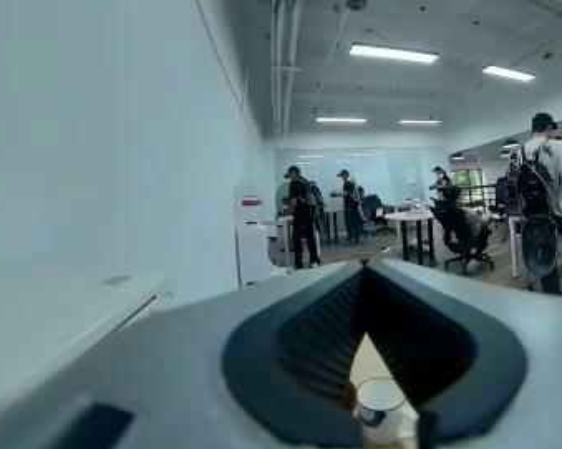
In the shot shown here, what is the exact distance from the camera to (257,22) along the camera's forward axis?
8.420 feet

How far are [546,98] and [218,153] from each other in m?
5.888

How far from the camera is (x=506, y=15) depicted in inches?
68.64

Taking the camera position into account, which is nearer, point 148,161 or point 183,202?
point 148,161

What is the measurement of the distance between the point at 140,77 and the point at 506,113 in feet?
18.951

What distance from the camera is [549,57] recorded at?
2.231 metres

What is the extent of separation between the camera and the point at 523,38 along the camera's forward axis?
6.821ft

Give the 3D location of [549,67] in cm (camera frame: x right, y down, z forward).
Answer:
(530.3, -281.0, 240.7)

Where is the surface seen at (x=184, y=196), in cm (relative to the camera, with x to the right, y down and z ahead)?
(-47.7, -12.2, 127.3)

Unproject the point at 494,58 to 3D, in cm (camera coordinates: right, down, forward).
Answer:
(399.9, -297.1, 284.8)

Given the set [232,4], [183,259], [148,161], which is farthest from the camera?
[232,4]

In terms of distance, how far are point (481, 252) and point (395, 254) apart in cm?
151.1

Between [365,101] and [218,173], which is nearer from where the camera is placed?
[218,173]

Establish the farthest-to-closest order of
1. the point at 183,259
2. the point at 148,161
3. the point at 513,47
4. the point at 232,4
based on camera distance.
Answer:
the point at 513,47
the point at 232,4
the point at 183,259
the point at 148,161

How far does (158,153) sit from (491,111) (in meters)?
5.607

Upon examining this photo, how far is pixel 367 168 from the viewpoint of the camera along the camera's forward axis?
4.645m

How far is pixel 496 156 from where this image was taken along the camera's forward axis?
3710mm

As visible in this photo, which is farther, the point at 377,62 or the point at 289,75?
the point at 377,62

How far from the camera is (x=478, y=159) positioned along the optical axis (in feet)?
12.784

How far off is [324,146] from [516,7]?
425.2cm

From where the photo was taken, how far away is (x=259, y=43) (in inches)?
119.60

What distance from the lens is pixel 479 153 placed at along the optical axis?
380.6 cm

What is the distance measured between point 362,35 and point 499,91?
3.407 meters
